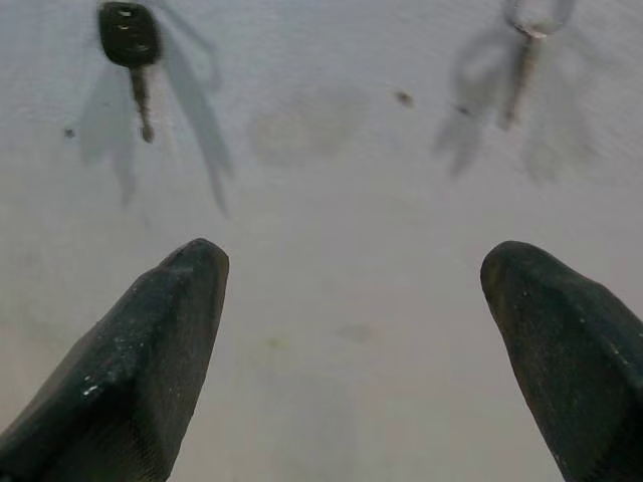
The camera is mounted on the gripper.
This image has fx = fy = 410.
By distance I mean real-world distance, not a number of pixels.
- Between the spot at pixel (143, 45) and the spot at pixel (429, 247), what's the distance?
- 208 mm
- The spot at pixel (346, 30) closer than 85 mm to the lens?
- Nope
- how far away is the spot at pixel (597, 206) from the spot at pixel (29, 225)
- 409 mm
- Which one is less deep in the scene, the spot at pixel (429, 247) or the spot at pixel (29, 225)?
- The spot at pixel (429, 247)
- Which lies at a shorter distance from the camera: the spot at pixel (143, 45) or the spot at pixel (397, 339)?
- The spot at pixel (143, 45)
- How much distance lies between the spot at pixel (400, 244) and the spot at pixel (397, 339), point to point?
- 81 mm
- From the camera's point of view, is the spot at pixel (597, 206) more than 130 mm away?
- Yep
